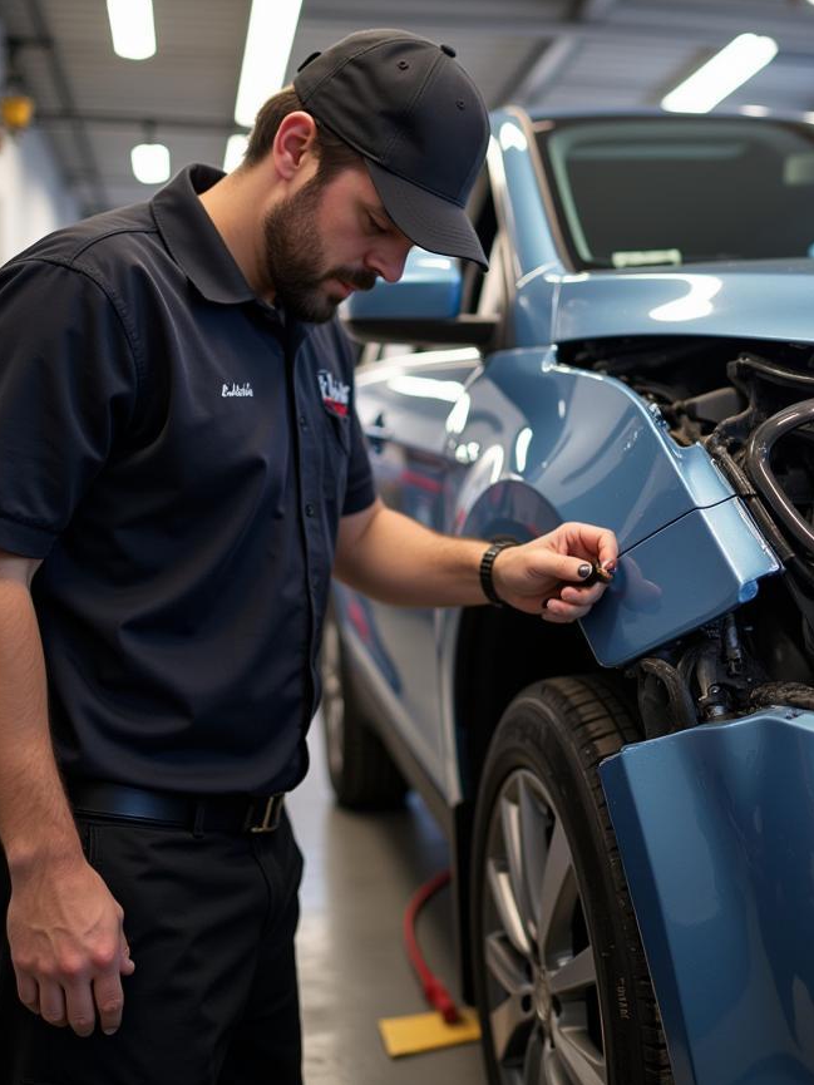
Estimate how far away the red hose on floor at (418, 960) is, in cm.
251.6
